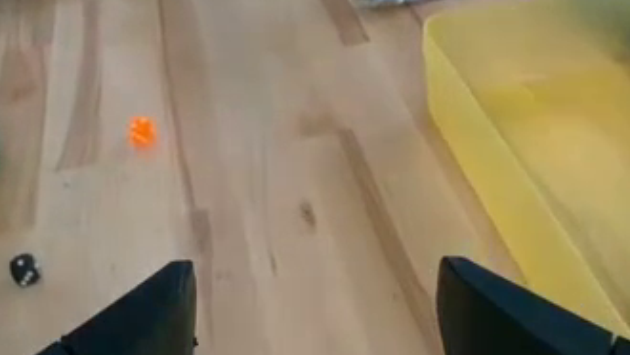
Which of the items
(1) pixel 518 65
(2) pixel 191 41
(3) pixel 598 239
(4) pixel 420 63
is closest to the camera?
(3) pixel 598 239

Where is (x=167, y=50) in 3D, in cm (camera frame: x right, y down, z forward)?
(-12.5, -10.7, 51.9)

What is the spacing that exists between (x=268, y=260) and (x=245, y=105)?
14.5 centimetres

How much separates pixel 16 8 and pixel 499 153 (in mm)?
481

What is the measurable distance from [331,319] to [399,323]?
3.6cm

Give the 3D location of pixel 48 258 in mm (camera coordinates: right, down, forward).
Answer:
(-163, 49, 370)

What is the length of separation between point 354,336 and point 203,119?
0.207 m

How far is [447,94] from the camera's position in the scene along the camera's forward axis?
0.394m

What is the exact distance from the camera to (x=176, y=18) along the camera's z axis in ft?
1.815

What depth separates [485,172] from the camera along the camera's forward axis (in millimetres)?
365

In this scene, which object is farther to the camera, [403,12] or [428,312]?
[403,12]

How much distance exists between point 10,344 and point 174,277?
0.936 ft

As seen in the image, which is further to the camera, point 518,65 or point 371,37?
point 371,37

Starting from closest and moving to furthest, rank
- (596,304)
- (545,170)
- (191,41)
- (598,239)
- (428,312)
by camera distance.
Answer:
(596,304), (428,312), (598,239), (545,170), (191,41)

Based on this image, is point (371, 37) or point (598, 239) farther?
point (371, 37)

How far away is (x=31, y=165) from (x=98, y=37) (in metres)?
0.161

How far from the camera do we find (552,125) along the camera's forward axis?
432 millimetres

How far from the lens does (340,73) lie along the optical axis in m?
0.483

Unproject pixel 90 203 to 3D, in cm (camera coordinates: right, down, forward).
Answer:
(-14.8, 1.7, 40.0)

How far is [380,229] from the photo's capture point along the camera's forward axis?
1.232 ft

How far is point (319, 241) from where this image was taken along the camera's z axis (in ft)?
1.219

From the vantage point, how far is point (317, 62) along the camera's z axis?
495 mm

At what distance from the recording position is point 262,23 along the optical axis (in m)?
0.540
